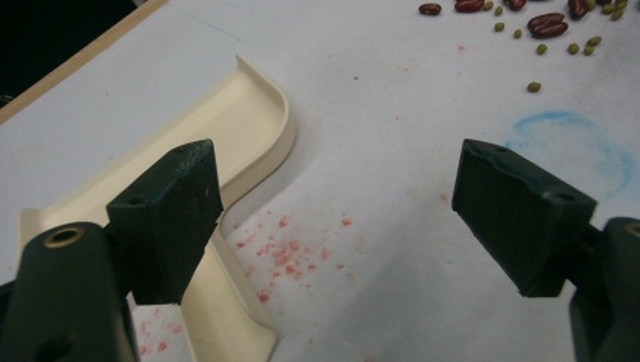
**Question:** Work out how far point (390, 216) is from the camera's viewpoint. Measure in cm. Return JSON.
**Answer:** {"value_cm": 15.1}

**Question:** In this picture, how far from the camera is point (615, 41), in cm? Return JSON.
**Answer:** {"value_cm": 16.2}

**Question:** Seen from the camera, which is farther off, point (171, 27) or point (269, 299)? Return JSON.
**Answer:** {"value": "point (171, 27)"}

